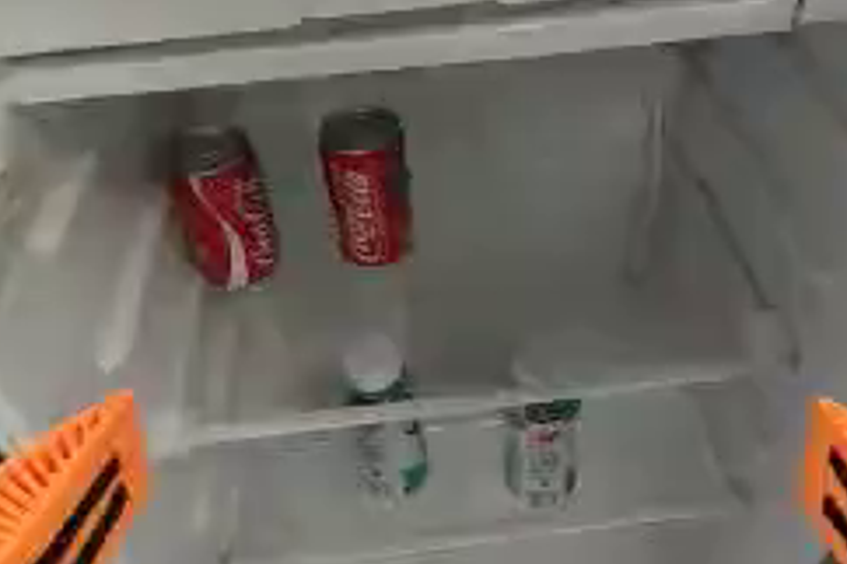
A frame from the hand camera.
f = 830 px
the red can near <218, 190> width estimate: 59 mm.
